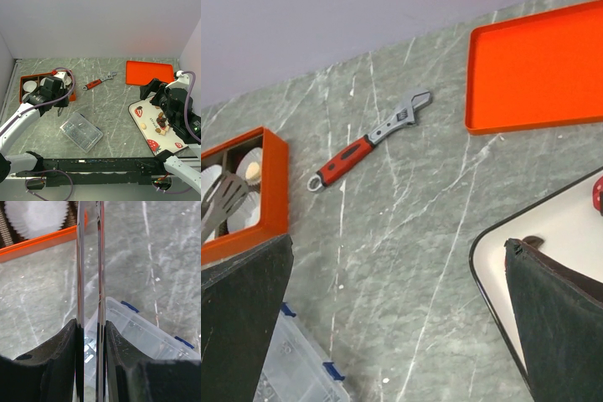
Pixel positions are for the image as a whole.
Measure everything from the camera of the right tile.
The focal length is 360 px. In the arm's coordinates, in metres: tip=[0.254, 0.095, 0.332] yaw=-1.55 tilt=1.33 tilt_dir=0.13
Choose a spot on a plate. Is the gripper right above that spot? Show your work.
Plate: at (559, 235)
Spot straight below the gripper: (517, 325)
Offset right in the picture ≈ 0.061 m
Offset up in the picture ≈ 0.101 m
Picture right, in the arm's axes = (cos(yaw), sin(yaw)) = (cos(-1.55), sin(-1.55)) = (0.021, -1.000)
Picture up, in the arm's axes = (-sin(yaw), cos(yaw)) = (1.000, 0.021)
Move = offset right · picture right + offset up · picture up = 0.061 · (0.021, -1.000) + 0.101 · (1.000, 0.021) = (0.102, -0.059) m
New position = tip + move = (0.254, 0.095) + (0.102, -0.059) = (0.356, 0.036) m
Length of the move = √(0.102² + (-0.059)²) = 0.118 m
Lined up (within 0.02 m)? 0.118 ≥ 0.02, so no
